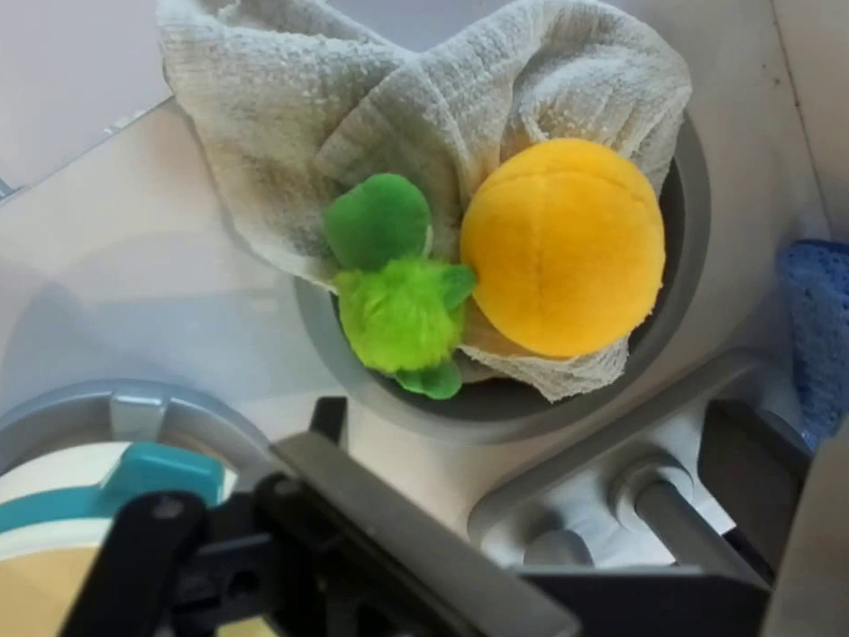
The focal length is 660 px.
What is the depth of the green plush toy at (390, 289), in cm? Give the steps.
Real span ≈ 4.1 cm
Edges: (338, 299), (474, 275)
Span in pixels = √((474 − 338)² + (299 − 275)²) = 138 px
Distance = focal length × real span ÷ span in pixels = 660 × 4.1 ÷ 138 = 19.6 cm
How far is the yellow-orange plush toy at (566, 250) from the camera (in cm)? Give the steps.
Real span ≈ 6.0 cm
Edges: (530, 147), (600, 349)
Span in pixels = √((600 − 530)² + (349 − 147)²) = 214 px
Distance = focal length × real span ÷ span in pixels = 660 × 6.0 ÷ 214 = 18.5 cm
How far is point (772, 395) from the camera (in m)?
0.284
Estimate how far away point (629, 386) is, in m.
0.286
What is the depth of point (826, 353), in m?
0.261
